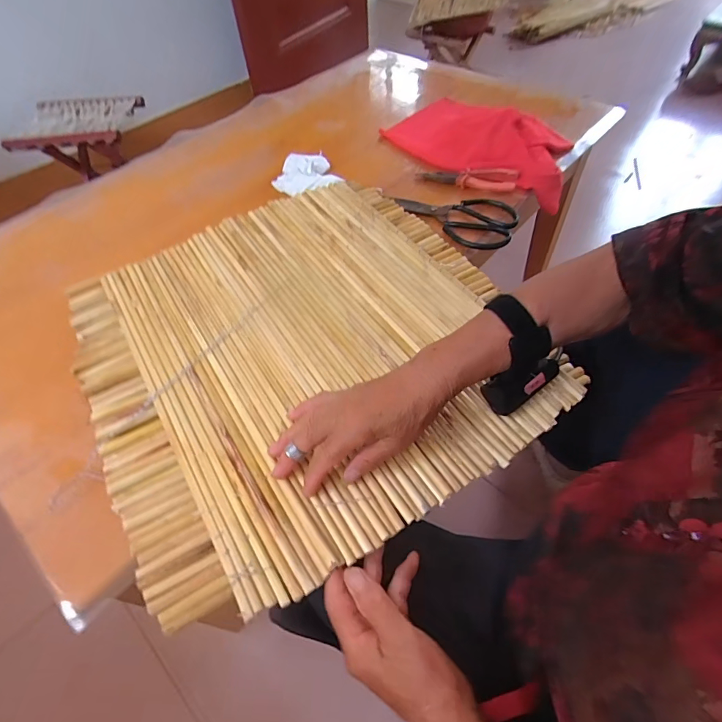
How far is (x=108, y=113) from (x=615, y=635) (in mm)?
1503

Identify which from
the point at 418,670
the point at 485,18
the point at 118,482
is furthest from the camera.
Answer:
the point at 485,18

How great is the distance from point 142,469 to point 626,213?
1.543 m

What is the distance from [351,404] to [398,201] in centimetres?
37.5

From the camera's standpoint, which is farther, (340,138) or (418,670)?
(340,138)

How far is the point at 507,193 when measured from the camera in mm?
614

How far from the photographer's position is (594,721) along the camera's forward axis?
23.4 cm

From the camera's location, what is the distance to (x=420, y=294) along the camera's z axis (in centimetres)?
50.3

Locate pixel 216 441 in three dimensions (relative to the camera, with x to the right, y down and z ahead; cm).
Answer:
(-13.4, 7.5, 39.5)

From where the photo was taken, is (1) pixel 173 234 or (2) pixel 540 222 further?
(2) pixel 540 222

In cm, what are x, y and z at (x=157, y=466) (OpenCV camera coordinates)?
(-18.6, 9.7, 39.1)

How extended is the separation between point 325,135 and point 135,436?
615 millimetres

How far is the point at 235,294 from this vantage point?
0.504 meters

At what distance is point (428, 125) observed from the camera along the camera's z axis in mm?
737

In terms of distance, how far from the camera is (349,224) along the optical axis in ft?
1.866

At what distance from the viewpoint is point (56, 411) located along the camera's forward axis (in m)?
0.457

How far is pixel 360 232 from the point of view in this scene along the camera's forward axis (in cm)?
56.1

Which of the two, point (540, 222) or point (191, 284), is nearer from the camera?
point (191, 284)

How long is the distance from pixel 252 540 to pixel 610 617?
0.251 meters

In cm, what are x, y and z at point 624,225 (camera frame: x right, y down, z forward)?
(85.3, -43.8, 138.5)

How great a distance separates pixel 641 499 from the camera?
0.926ft

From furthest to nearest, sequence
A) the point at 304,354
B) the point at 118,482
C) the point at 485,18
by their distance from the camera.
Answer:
1. the point at 485,18
2. the point at 304,354
3. the point at 118,482

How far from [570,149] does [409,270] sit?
0.383 metres
